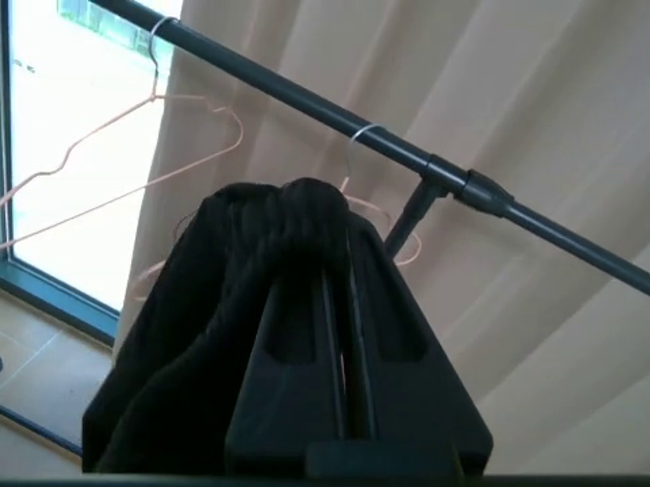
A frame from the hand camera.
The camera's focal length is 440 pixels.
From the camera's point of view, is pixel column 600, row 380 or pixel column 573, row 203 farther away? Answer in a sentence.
Pixel column 600, row 380 sits farther back.
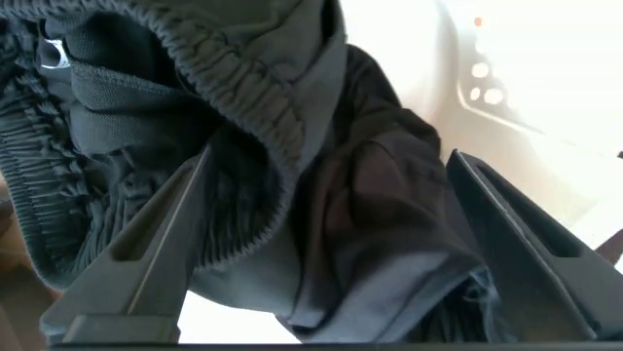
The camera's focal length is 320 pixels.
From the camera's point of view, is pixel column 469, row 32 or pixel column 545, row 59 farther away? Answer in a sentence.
Pixel column 469, row 32 sits farther back.
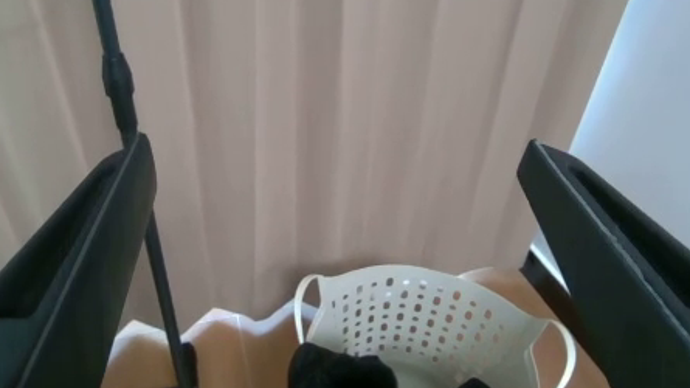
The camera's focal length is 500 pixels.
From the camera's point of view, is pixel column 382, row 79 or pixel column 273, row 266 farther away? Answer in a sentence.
Pixel column 273, row 266 sits farther back.
